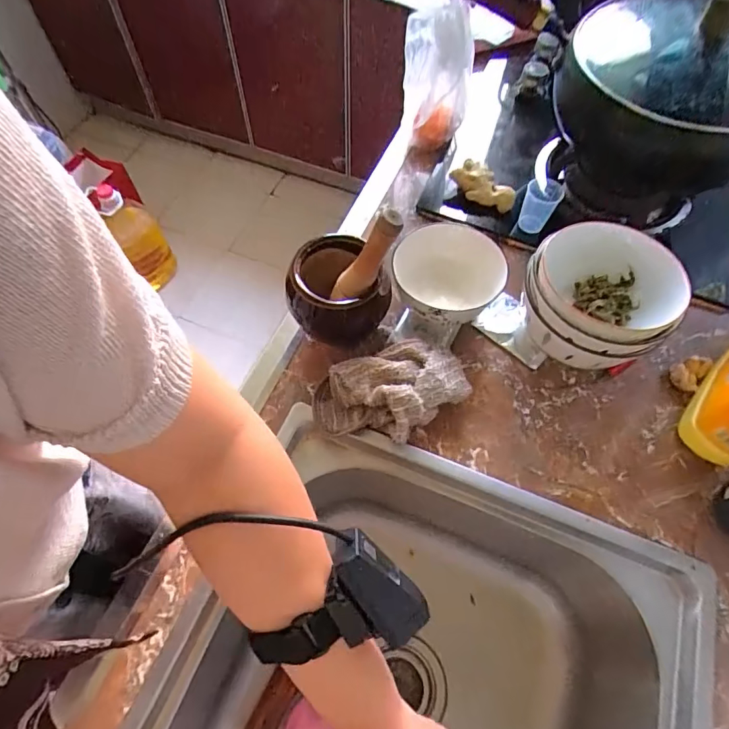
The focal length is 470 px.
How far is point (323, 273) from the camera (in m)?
0.459
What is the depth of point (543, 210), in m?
0.588
